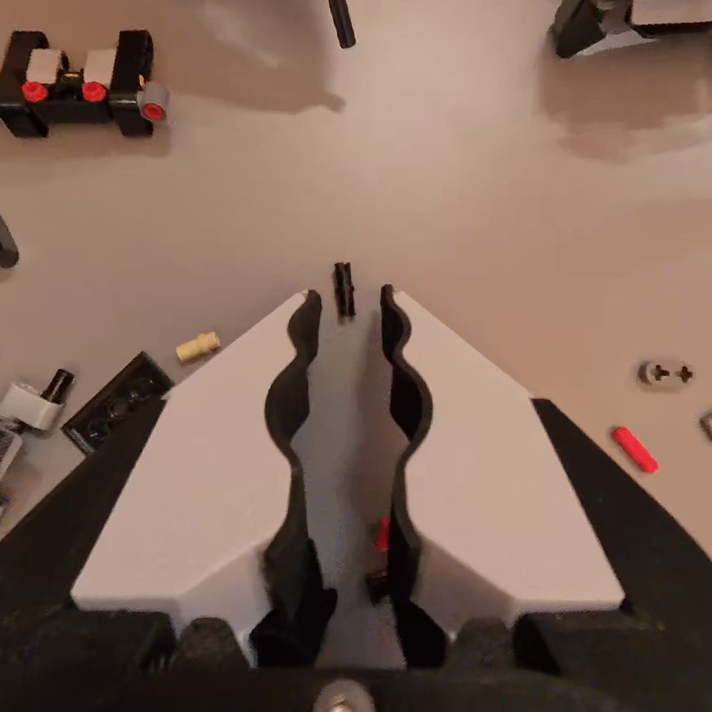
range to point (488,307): 16.5 centimetres
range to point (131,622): 6.1 centimetres
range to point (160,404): 9.2 centimetres
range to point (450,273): 16.5 centimetres
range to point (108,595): 6.3 centimetres
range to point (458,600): 6.9 centimetres
